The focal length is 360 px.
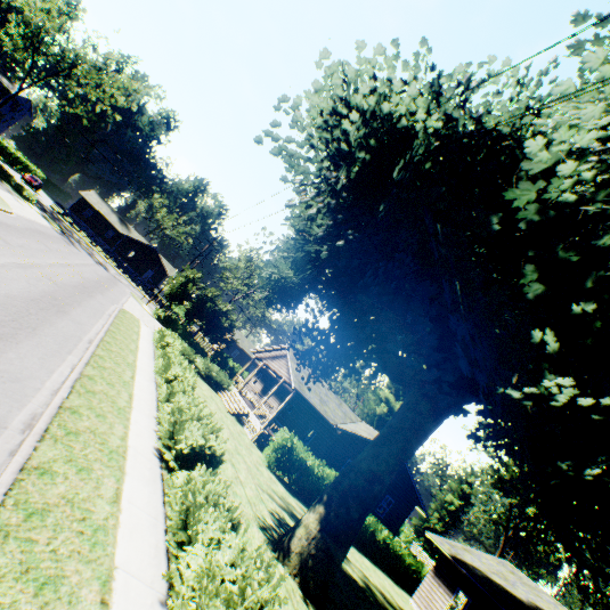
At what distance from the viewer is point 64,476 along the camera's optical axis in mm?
6368

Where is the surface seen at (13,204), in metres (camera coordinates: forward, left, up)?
(25.90, 21.56, 7.43)

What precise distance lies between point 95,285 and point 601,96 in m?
28.1

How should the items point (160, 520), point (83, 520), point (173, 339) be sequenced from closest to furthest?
point (83, 520)
point (160, 520)
point (173, 339)

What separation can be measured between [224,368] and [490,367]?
39.4 meters

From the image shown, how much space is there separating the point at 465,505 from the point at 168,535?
66809 millimetres

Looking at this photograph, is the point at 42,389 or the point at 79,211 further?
the point at 79,211

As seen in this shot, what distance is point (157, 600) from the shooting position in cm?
584

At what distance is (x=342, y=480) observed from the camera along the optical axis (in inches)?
487

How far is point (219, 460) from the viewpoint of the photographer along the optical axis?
11085 millimetres

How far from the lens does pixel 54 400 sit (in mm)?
8256

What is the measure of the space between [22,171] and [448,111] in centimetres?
7279

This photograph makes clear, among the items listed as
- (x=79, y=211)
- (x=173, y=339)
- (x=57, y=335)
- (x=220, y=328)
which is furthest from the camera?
(x=79, y=211)

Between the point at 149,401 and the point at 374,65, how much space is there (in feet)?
43.5

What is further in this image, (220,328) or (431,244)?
(220,328)

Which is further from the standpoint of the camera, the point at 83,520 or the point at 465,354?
the point at 465,354

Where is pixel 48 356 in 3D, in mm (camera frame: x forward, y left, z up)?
(10058, 7202, -1424)

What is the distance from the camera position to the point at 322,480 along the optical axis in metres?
22.7

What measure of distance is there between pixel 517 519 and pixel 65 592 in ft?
202

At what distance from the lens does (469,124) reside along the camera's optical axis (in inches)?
384

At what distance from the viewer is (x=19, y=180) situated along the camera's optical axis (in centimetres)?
4562

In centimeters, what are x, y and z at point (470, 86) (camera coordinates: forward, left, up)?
(1166, -532, 708)

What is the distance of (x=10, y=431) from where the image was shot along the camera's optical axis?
6.36m
